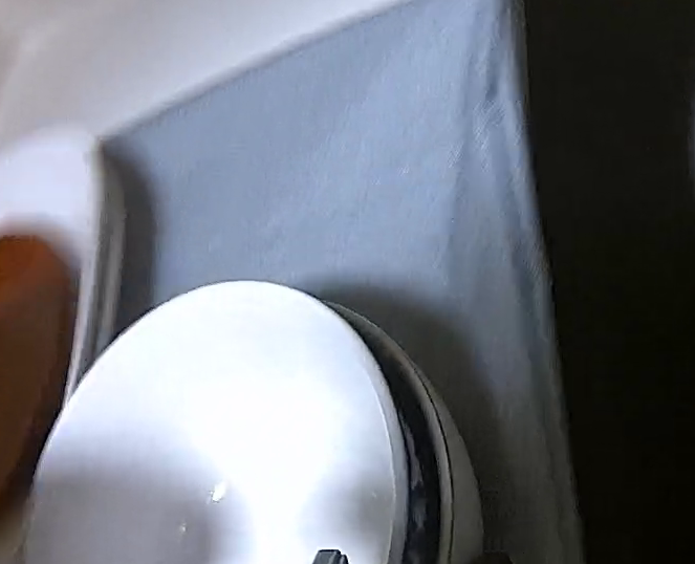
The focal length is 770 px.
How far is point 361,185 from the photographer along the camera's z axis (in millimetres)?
265

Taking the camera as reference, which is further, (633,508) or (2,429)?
(2,429)

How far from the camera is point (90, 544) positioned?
0.187 metres

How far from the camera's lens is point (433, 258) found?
237 millimetres

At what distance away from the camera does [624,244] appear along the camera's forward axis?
20.7 cm

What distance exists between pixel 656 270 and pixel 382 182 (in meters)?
0.098

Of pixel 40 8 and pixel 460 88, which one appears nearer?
pixel 460 88

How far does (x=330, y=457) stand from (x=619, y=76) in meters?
0.149

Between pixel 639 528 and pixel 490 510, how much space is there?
40 mm

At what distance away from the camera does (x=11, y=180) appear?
348 mm

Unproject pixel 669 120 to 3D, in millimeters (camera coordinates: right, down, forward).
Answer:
(94, -50, 217)

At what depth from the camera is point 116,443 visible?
19.3 cm

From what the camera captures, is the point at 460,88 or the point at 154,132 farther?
the point at 154,132

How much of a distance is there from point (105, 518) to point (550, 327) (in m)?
0.129

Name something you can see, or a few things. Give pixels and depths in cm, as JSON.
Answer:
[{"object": "black mat", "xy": [629, 207], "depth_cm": 21.1}]

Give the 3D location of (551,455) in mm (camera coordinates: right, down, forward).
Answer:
(52, 44, 193)

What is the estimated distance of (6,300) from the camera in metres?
0.341

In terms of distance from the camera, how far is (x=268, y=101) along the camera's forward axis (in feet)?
1.018
